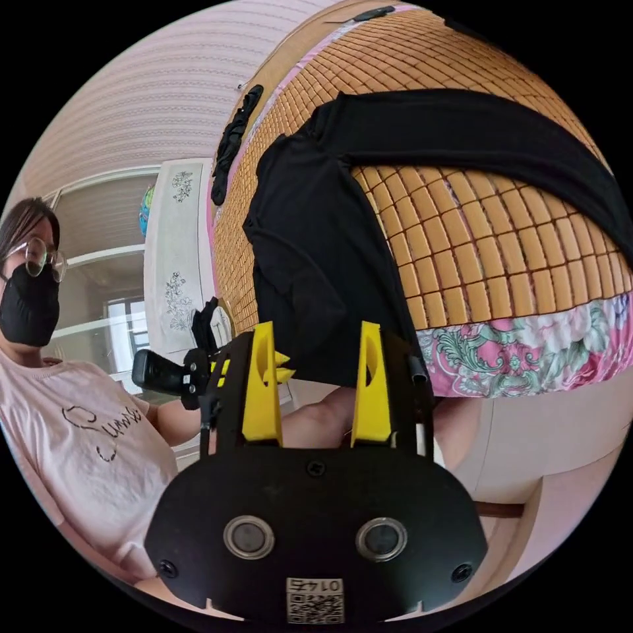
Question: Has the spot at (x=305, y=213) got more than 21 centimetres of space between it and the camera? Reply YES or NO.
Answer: YES.

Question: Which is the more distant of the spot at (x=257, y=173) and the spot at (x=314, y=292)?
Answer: The spot at (x=257, y=173) is further away.

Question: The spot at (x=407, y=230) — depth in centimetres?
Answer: Maybe 17.9 centimetres.

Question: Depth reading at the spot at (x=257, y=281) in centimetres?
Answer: The spot at (x=257, y=281) sits about 49.3 centimetres away.

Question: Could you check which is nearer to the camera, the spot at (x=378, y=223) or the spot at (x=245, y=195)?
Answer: The nearer one is the spot at (x=378, y=223).

